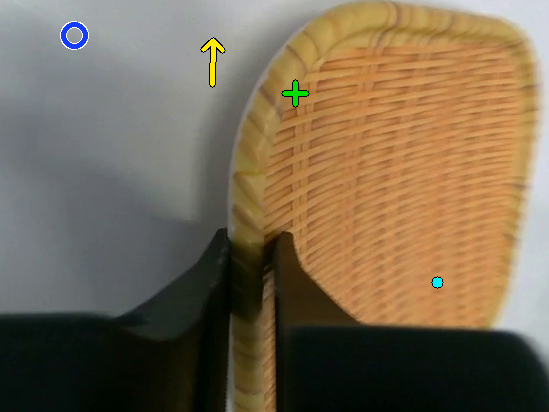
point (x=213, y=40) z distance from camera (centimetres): 13.8
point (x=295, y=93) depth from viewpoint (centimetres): 14.5
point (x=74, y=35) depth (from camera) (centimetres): 11.5
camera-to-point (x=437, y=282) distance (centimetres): 23.2
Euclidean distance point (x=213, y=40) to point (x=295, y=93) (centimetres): 3.2
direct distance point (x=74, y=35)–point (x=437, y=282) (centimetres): 20.4
